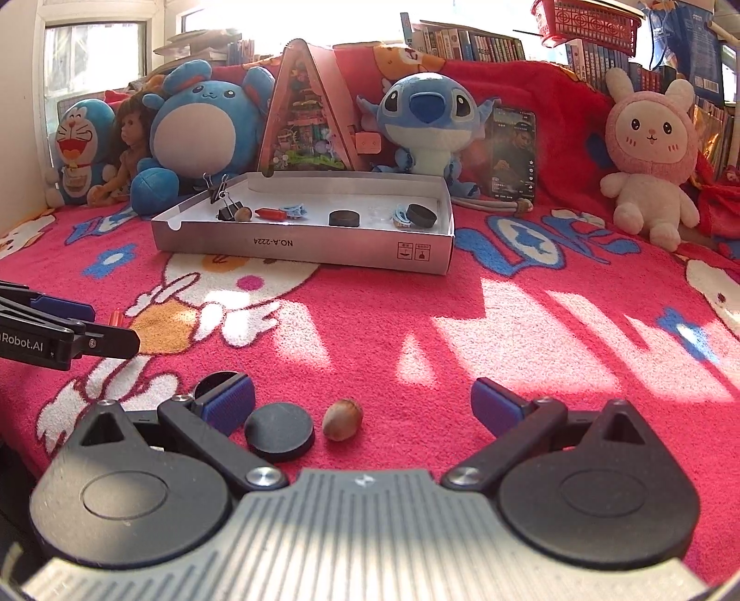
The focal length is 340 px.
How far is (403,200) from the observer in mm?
453

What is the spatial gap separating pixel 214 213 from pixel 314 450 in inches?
14.23

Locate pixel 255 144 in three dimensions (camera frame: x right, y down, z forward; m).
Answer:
(-0.181, -0.246, 0.509)

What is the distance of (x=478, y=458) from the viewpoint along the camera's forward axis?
6.1cm

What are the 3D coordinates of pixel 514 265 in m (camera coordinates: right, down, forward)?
(0.137, -0.027, 0.298)

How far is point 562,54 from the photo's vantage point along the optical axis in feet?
1.38

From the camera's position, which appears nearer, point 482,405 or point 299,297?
point 482,405

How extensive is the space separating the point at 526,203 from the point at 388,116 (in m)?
0.23

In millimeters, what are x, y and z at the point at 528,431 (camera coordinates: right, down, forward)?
(38, 32, 70)

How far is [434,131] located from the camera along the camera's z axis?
0.42 m

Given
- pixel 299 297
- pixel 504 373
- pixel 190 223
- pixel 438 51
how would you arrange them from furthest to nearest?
pixel 438 51 → pixel 190 223 → pixel 299 297 → pixel 504 373

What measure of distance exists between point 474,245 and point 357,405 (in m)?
0.24

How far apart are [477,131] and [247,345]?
16.88 inches

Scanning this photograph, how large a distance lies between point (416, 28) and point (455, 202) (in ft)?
1.20

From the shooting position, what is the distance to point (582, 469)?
0.05 m

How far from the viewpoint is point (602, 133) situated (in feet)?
1.44

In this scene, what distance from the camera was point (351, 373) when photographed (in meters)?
0.19

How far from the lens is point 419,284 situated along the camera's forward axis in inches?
10.70

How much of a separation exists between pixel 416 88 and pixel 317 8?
0.53 meters

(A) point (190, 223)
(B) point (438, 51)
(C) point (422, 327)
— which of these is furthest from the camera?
(B) point (438, 51)

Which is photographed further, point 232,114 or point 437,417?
point 232,114

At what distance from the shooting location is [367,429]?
158mm

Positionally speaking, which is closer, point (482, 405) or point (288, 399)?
point (482, 405)
